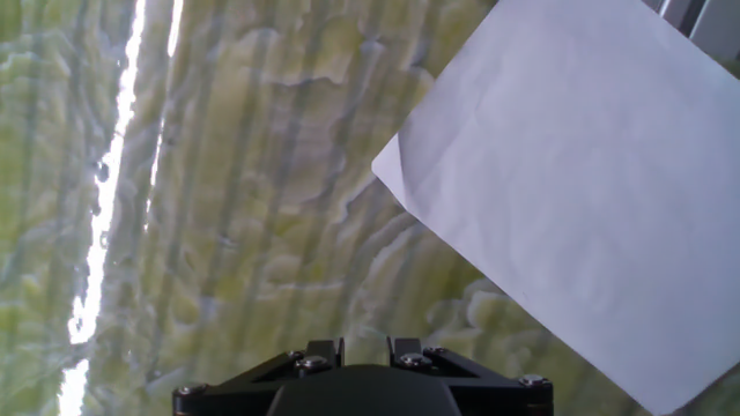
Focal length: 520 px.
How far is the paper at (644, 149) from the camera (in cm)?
34.5
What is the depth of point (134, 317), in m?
0.487
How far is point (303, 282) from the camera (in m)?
0.436
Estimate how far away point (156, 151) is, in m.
0.437
